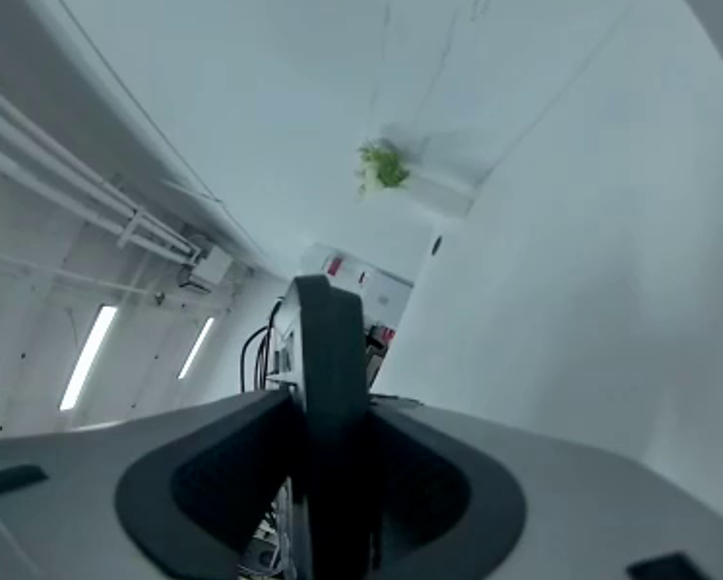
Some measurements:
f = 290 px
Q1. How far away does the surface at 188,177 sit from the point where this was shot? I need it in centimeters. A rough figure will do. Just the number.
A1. 186

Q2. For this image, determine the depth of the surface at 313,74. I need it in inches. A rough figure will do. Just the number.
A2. 23

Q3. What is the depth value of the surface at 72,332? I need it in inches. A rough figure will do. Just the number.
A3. 105

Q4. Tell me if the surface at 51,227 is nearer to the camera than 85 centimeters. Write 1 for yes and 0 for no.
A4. 0

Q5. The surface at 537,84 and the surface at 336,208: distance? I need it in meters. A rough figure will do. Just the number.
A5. 1.05

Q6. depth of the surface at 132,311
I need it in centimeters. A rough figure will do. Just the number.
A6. 373

